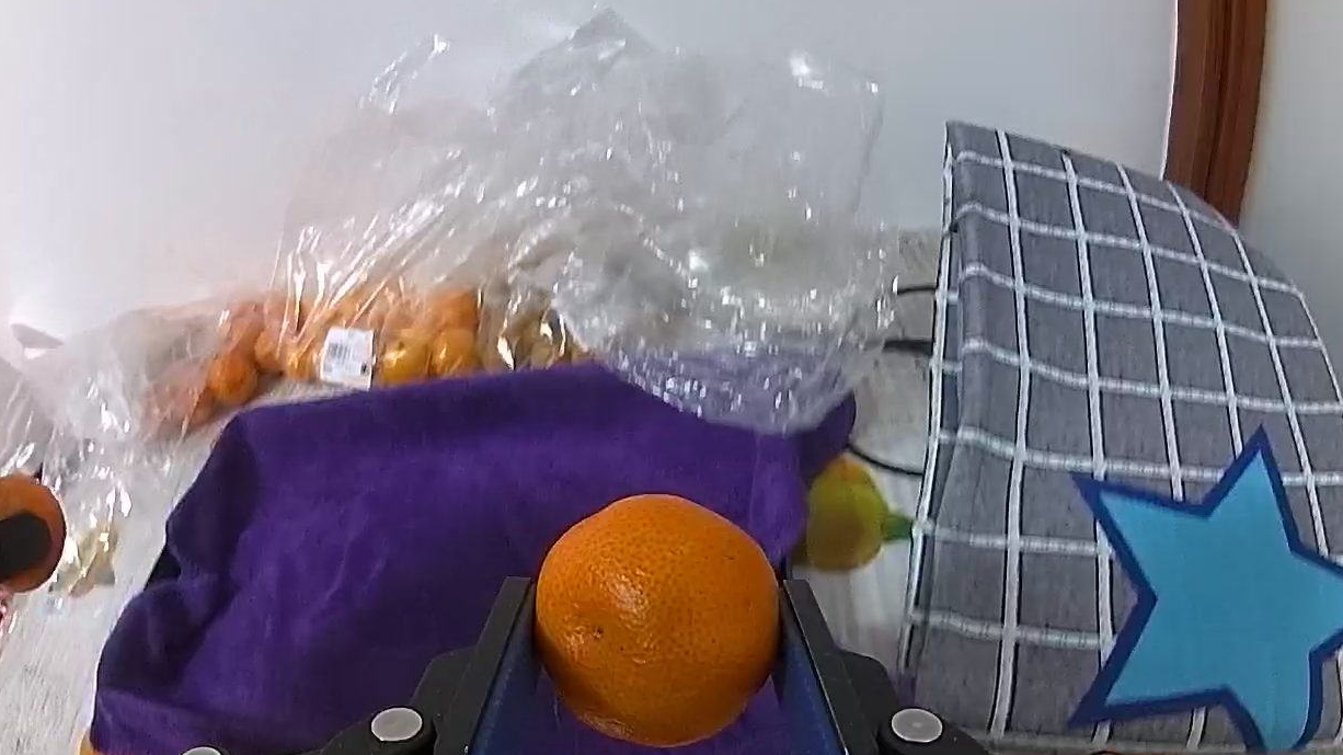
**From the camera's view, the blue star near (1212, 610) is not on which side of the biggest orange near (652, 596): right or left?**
Left.

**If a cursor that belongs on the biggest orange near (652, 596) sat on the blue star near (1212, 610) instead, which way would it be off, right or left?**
Right.

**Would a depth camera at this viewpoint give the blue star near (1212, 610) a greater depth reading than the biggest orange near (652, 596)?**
Yes.

